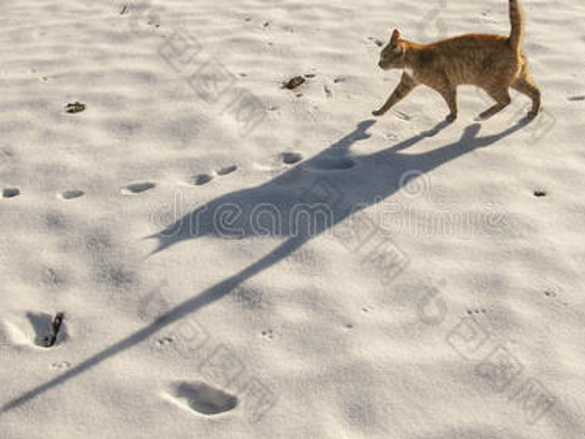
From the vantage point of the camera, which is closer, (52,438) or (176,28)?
(52,438)

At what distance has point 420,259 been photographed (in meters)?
3.20

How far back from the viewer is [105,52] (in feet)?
17.5

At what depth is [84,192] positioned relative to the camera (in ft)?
12.5

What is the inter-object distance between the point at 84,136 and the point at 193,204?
1164mm

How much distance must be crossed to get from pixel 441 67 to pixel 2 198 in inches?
111

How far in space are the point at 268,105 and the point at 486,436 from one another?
2.85m

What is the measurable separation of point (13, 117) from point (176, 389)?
282 cm

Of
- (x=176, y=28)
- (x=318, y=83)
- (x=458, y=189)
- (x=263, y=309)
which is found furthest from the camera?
(x=176, y=28)

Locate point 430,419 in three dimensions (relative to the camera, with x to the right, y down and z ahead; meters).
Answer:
(0.55, 0.79, 2.44)

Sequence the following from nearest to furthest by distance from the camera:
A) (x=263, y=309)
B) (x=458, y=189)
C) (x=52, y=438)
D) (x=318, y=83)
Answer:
(x=52, y=438)
(x=263, y=309)
(x=458, y=189)
(x=318, y=83)

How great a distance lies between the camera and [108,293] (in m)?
3.15

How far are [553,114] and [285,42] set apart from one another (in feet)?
7.46

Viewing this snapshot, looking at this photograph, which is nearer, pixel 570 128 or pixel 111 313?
pixel 111 313

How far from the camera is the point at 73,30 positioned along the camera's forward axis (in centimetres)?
571

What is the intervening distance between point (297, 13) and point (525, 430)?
4.34 metres

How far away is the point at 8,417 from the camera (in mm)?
2597

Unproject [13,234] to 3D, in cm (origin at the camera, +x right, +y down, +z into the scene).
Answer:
(-154, 8, 357)

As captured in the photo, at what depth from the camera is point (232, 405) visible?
8.50ft

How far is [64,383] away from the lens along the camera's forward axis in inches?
107

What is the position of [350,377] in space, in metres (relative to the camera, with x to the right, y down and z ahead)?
(0.25, 0.67, 2.63)

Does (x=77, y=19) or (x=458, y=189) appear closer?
(x=458, y=189)

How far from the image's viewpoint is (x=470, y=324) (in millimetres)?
2805
